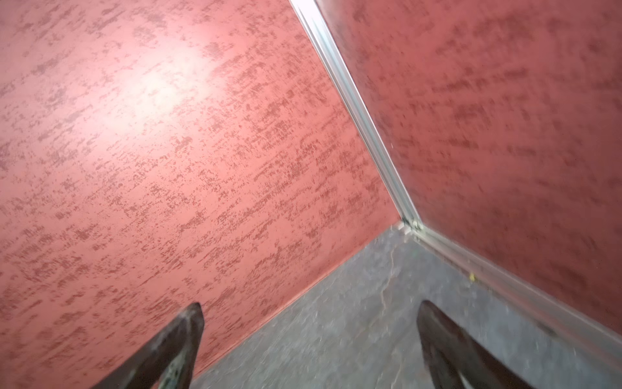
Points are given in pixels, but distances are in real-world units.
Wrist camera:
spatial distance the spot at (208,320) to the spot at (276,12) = 71.5 centimetres
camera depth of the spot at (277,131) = 51.5 centimetres
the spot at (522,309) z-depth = 31.2 centimetres
